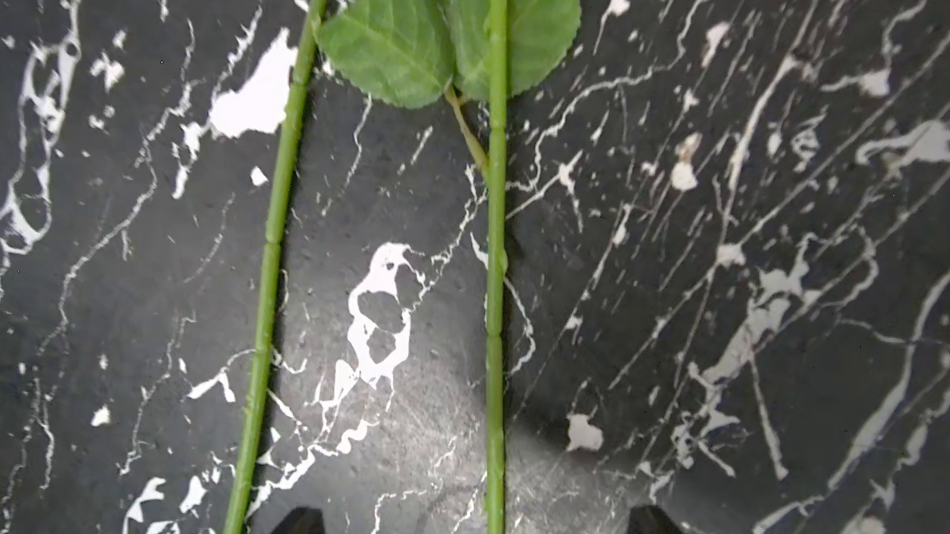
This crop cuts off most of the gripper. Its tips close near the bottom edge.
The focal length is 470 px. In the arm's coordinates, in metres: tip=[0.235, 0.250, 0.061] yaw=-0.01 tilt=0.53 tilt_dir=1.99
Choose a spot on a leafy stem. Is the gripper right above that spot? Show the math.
Leafy stem: pixel (494, 309)
Going straight down, the gripper lands at: (518, 442)
Gap right in the image ≈ -0.006 m
Gap up in the image ≈ 0.038 m
Image right, in the arm's axes = (cos(yaw), sin(yaw)) = (cos(-0.01), sin(-0.01)) = (1.000, -0.010)
Image up, in the arm's axes = (-sin(yaw), cos(yaw)) = (0.010, 1.000)
Move = gap right × image right + gap up × image up = -0.006 × (1.000, -0.010) + 0.038 × (0.010, 1.000) = (-0.006, 0.038) m
Target = tip + move = (0.235, 0.250) + (-0.006, 0.038) = (0.229, 0.288) m
Distance to move = √((-0.006)² + 0.038²) = 0.038 m
Lined up (within 0.02 m)? 0.038 ≥ 0.02, so no
